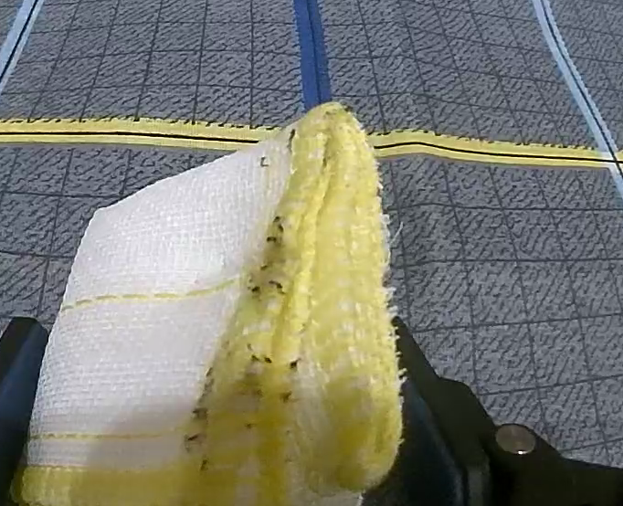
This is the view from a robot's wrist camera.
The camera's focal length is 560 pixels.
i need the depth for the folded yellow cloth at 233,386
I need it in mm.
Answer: About 64 mm
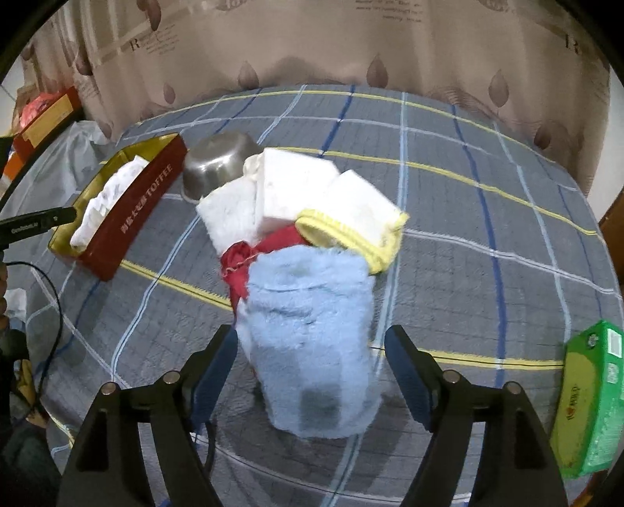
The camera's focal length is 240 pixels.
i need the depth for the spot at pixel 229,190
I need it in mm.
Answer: About 176 mm
